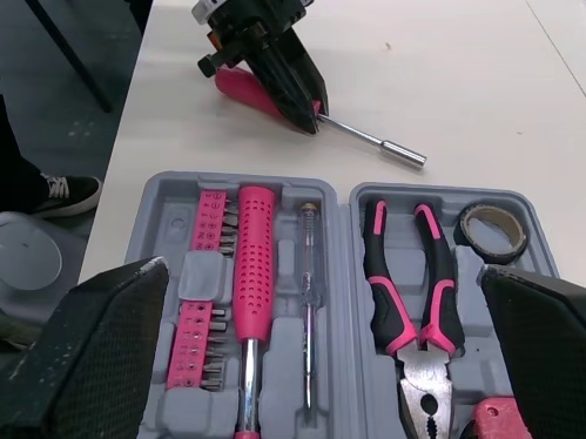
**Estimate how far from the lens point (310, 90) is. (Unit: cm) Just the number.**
34.9

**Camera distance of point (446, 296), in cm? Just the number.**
25.1

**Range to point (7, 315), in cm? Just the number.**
32.6

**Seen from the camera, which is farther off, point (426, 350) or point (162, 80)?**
point (162, 80)

